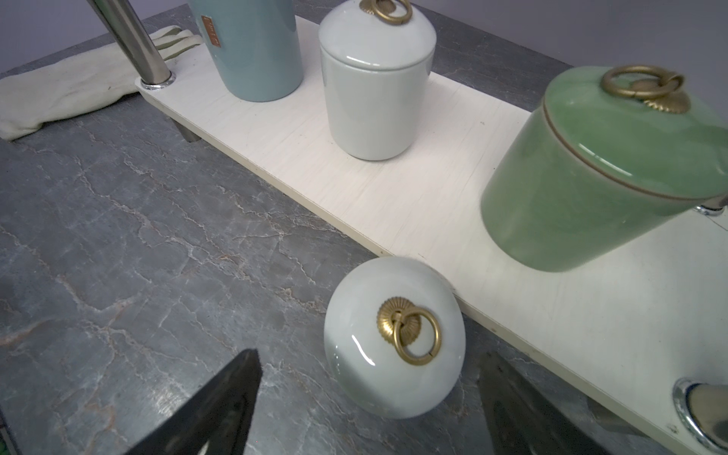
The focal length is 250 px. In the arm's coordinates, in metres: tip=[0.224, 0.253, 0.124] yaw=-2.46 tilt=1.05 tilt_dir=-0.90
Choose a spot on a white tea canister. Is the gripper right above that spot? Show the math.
White tea canister: pixel (393, 326)
Spot straight below the gripper: (365, 374)
Error right in the picture ≈ 0.012 m
Error up in the picture ≈ 0.018 m
Picture right, in the arm's axes = (cos(yaw), sin(yaw)) = (cos(-2.46), sin(-2.46)) = (-0.777, -0.630)
Picture up, in the arm's axes = (-sin(yaw), cos(yaw)) = (0.630, -0.777)
Move = error right * picture right + error up * picture up = 0.012 * (-0.777, -0.630) + 0.018 * (0.630, -0.777) = (0.002, -0.022) m
Target = tip + move = (0.224, 0.253) + (0.002, -0.022) = (0.226, 0.231) m
Length of the move = sqrt(0.002^2 + (-0.022)^2) = 0.022 m
Lined up (within 0.02 m)? 0.022 >= 0.02, so no
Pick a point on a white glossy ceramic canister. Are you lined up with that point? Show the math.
White glossy ceramic canister: pixel (375, 54)
Spot straight below the gripper: (365, 374)
Error right in the picture ≈ 0.002 m
Error up in the picture ≈ 0.144 m
Picture right, in the arm's axes = (cos(yaw), sin(yaw)) = (cos(-2.46), sin(-2.46)) = (-0.777, -0.630)
Picture up, in the arm's axes = (-sin(yaw), cos(yaw)) = (0.630, -0.777)
Move = error right * picture right + error up * picture up = 0.002 * (-0.777, -0.630) + 0.144 * (0.630, -0.777) = (0.089, -0.113) m
Target = tip + move = (0.224, 0.253) + (0.089, -0.113) = (0.313, 0.140) m
Length of the move = sqrt(0.089^2 + (-0.113)^2) = 0.144 m
Lined up (within 0.02 m)? 0.144 >= 0.02, so no
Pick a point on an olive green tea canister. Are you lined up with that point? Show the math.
Olive green tea canister: pixel (615, 158)
Spot straight below the gripper: (365, 374)
Error right in the picture ≈ 0.098 m
Error up in the picture ≈ 0.067 m
Picture right, in the arm's axes = (cos(yaw), sin(yaw)) = (cos(-2.46), sin(-2.46)) = (-0.777, -0.630)
Picture up, in the arm's axes = (-sin(yaw), cos(yaw)) = (0.630, -0.777)
Move = error right * picture right + error up * picture up = 0.098 * (-0.777, -0.630) + 0.067 * (0.630, -0.777) = (-0.034, -0.114) m
Target = tip + move = (0.224, 0.253) + (-0.034, -0.114) = (0.190, 0.139) m
Length of the move = sqrt((-0.034)^2 + (-0.114)^2) = 0.119 m
Lined up (within 0.02 m)? 0.119 >= 0.02, so no
